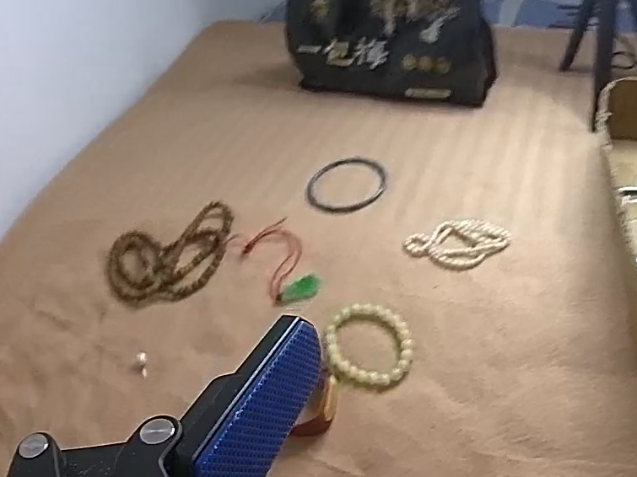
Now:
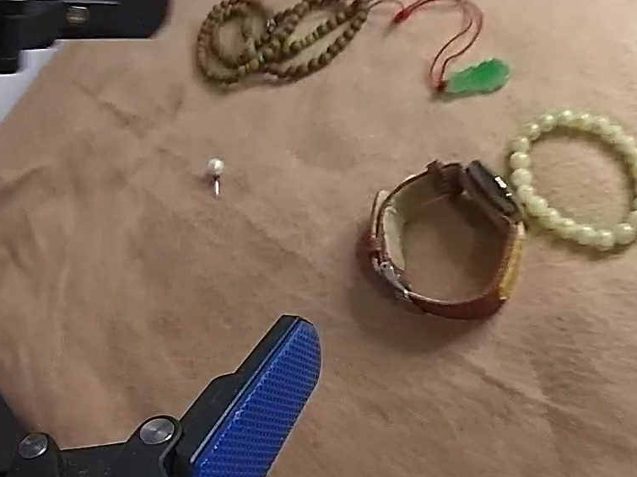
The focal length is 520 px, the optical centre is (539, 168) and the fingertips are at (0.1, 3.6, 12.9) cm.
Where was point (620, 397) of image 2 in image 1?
[406, 467]
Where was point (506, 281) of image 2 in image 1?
[328, 408]
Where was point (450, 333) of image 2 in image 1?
[303, 444]
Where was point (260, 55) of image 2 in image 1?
[158, 279]
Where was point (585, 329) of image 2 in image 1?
[380, 431]
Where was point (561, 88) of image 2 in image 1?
[353, 289]
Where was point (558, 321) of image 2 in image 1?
[363, 428]
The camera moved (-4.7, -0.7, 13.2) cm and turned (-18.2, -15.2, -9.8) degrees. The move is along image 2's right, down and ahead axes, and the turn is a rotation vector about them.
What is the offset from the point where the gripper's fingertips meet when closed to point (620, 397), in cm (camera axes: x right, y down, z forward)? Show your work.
Match in image 1: (406, 467)
Lens distortion: too large to triangulate
Estimated depth ≈ 15.9 cm
Right of the camera ≈ 2.7 cm
Down from the camera ≈ 7.6 cm
Offset = (right, down, depth) - fingertips = (2.7, 7.6, 15.9) - (0.1, 3.6, 12.9) = (2.6, 4.0, 3.0) cm
Would the fingertips close on that exact spot? no
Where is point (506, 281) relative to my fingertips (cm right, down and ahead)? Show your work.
Match in image 1: (328, 408)
Lens distortion: too large to triangulate
Estimated depth ≈ 17.6 cm
Right of the camera = (x - centre x) * depth / focal length = (506 - 539) * 17.6 / 520 = -1.1 cm
Down from the camera = (y - centre y) * depth / focal length = (281 - 168) * 17.6 / 520 = 3.8 cm
Offset = (right, down, depth) - fingertips = (-1.1, 3.8, 17.6) - (0.1, 3.6, 12.9) = (-1.2, 0.2, 4.7) cm
Would the fingertips close on that exact spot? no
